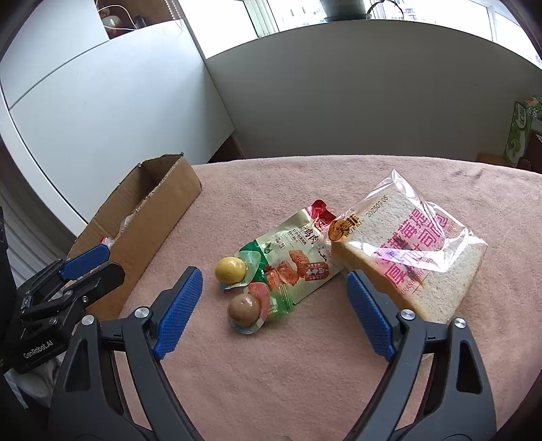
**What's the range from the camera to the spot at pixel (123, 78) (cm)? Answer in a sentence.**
Measured from the camera, the spot at pixel (123, 78) is 33.2 cm away.

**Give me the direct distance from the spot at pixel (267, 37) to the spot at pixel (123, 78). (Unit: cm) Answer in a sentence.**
As the crow flies, the spot at pixel (267, 37) to the spot at pixel (123, 78) is 42.2 cm.

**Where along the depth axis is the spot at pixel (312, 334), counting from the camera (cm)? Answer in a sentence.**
The estimated depth of the spot at pixel (312, 334) from the camera is 13.1 cm.

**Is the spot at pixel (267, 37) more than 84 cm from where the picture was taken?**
No.

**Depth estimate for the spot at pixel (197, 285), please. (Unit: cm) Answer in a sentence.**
Relative to the camera, the spot at pixel (197, 285) sits at a depth of 10.6 cm.

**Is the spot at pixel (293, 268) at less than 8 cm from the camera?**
No.

